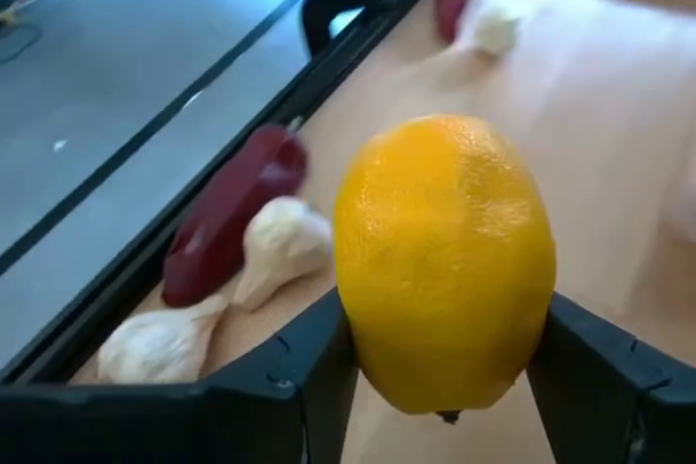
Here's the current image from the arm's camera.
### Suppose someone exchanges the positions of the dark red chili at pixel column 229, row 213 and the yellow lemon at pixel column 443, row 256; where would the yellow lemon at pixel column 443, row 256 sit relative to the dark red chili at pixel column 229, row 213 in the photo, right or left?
left

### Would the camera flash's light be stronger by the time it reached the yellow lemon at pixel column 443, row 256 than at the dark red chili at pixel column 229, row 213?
yes

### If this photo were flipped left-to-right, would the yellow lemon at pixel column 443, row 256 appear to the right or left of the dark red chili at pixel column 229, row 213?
left

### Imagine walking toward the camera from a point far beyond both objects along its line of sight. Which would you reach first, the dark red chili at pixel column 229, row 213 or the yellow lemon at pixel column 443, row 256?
the dark red chili

